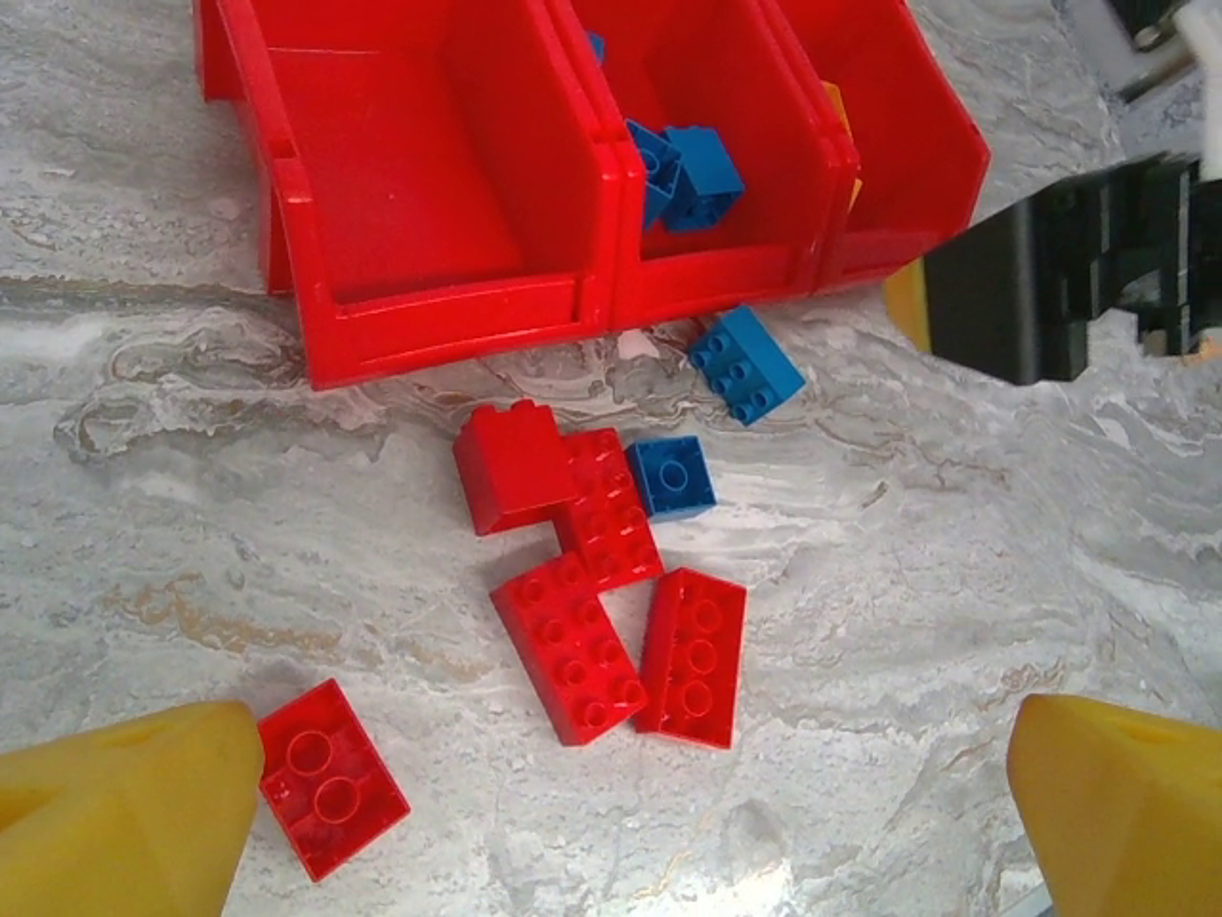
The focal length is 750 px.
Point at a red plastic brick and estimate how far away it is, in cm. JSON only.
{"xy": [329, 788], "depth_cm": 22.2}
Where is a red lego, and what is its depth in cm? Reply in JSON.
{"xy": [697, 616], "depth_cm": 29.8}
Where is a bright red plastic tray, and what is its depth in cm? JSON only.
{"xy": [451, 172], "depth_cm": 34.0}
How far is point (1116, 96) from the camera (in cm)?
70.3
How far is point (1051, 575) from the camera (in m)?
0.426
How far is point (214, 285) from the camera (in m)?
0.279
